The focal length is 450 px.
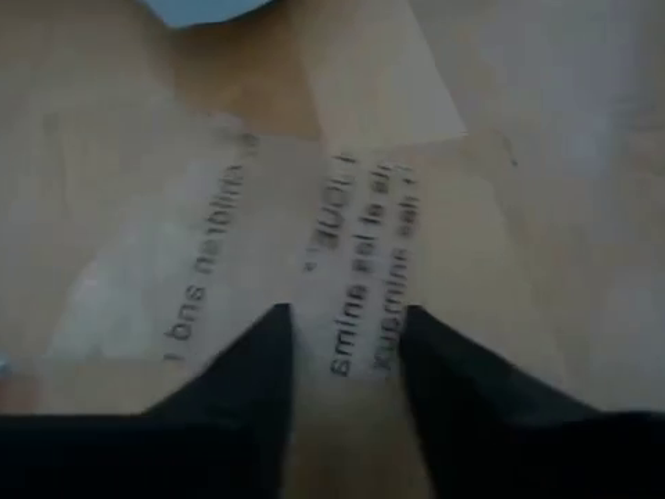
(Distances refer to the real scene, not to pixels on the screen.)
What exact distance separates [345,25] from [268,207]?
0.251ft

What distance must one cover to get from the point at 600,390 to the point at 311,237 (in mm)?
77

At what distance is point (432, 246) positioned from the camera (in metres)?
0.121

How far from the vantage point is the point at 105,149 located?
0.131 metres

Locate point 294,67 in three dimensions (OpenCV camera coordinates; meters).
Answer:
(-0.013, -0.060, 0.148)

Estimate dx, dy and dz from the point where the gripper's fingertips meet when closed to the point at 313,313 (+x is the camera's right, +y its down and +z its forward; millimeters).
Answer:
(-7, -3, 2)

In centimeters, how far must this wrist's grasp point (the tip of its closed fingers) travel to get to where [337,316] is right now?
0.4

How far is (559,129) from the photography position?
13.9 cm

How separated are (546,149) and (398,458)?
0.097m

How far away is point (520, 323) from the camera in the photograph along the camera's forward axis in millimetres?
113

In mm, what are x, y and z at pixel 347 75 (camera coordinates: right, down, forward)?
(4, -56, 147)

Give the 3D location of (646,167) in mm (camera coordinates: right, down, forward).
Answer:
(89, -24, 135)

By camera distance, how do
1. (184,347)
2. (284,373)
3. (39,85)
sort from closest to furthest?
(284,373), (184,347), (39,85)

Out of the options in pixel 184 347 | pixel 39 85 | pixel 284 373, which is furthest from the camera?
pixel 39 85

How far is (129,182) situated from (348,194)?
0.208ft

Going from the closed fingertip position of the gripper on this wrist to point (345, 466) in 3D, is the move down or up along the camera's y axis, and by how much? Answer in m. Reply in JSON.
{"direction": "down", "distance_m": 0.028}

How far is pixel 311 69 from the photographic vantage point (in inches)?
5.80

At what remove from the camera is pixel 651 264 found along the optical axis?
0.121 m

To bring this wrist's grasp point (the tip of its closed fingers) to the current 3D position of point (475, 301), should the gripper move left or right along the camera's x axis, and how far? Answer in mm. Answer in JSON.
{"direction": "right", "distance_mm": 33}

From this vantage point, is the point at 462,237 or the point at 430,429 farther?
the point at 462,237

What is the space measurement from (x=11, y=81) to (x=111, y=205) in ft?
0.214

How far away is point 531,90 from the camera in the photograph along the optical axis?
14.6 cm

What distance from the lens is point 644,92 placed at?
0.147 m

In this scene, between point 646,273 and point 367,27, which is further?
point 367,27

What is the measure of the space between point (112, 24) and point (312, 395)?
14.5cm

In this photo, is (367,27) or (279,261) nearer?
(279,261)

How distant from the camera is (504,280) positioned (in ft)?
0.386
